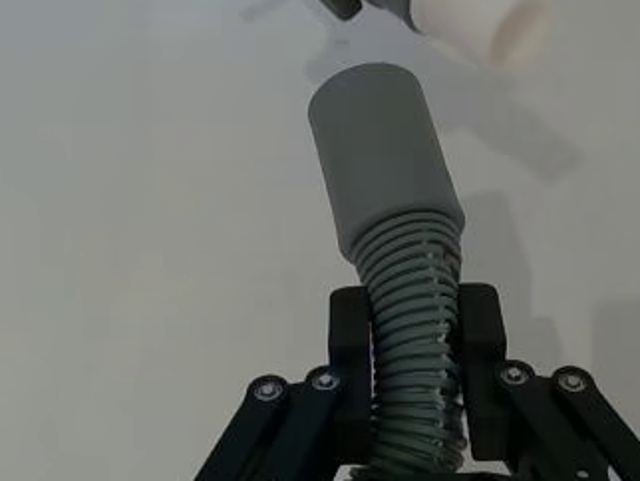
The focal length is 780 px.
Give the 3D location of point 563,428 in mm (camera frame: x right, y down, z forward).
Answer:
(44, 34, 137)

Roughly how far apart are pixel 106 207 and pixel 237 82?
3.70 inches

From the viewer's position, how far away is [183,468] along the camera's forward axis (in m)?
0.283

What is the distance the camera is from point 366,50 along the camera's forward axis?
0.403 m

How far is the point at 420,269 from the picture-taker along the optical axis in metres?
0.164

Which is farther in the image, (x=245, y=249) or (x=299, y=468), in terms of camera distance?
(x=245, y=249)

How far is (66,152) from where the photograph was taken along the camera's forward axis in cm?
40.7

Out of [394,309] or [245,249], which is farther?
[245,249]

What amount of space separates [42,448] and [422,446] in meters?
0.201

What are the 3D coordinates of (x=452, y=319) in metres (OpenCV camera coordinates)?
(0.028, 0.016, 0.161)

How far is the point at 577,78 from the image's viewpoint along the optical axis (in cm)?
36.0

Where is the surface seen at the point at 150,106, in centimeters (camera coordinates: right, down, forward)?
(-8.8, -7.0, 41.4)

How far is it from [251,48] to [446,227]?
0.928 feet

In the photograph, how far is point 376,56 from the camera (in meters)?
0.400

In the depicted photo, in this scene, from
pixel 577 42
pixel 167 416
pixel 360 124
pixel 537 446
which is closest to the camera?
pixel 537 446

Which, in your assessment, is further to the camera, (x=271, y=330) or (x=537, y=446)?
(x=271, y=330)

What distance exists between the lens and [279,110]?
38.9 centimetres

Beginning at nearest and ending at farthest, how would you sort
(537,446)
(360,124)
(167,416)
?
(537,446), (360,124), (167,416)

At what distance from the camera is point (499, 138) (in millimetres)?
346

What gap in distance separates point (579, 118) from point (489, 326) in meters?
0.215

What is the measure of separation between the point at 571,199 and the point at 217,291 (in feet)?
0.496

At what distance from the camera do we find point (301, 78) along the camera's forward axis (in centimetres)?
40.0
